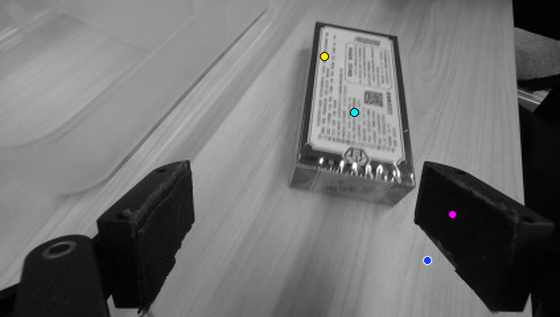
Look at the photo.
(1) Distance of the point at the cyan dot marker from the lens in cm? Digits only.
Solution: 15.7
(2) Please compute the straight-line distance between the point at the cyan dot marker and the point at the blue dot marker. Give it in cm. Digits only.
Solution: 8.4
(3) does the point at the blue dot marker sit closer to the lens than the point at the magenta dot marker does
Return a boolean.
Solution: false
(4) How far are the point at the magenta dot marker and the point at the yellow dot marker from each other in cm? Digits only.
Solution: 13.0
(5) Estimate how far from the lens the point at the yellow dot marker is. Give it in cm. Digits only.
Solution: 18.0
